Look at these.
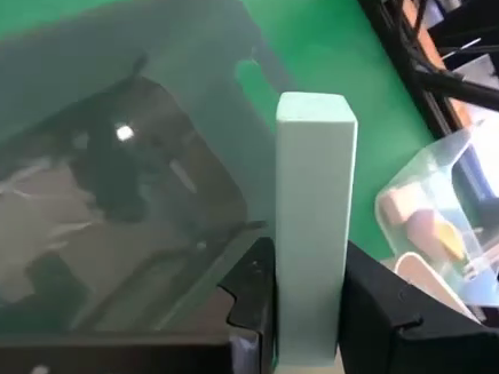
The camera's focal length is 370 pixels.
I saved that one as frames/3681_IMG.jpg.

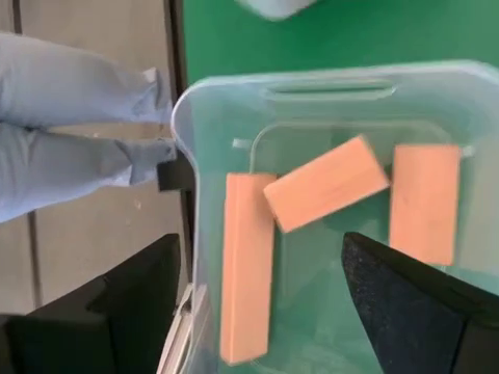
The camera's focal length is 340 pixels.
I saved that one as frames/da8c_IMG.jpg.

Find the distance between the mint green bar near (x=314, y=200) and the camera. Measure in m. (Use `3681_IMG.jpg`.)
0.07
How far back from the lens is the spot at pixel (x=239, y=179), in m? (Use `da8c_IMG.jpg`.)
0.20
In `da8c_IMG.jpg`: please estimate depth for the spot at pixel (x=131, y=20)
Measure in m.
1.29
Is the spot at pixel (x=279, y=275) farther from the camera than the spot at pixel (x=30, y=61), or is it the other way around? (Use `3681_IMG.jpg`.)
spot at pixel (x=30, y=61)
